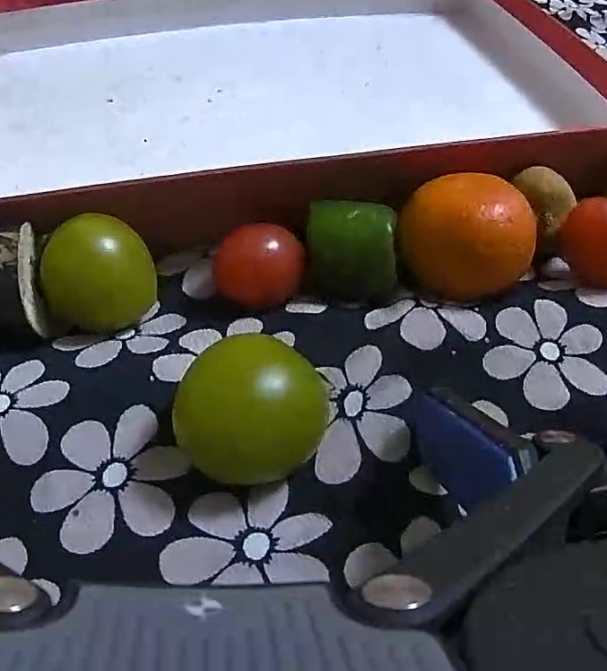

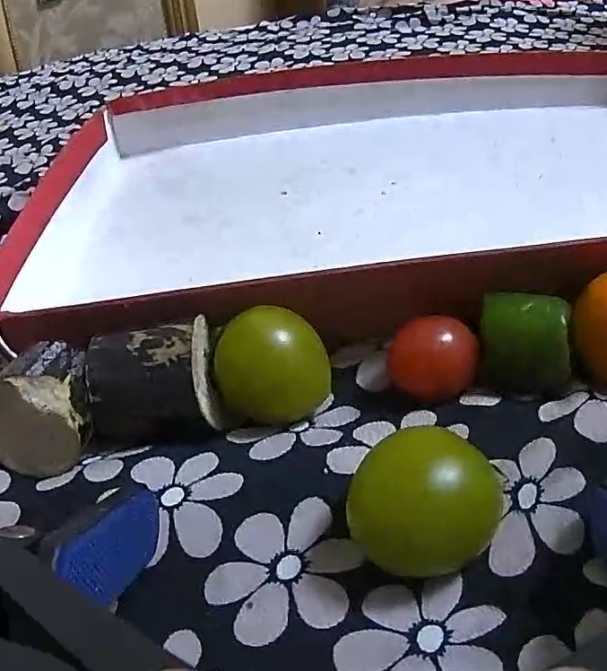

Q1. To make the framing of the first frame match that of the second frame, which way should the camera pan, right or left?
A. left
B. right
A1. A

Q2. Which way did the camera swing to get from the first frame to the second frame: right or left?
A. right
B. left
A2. B

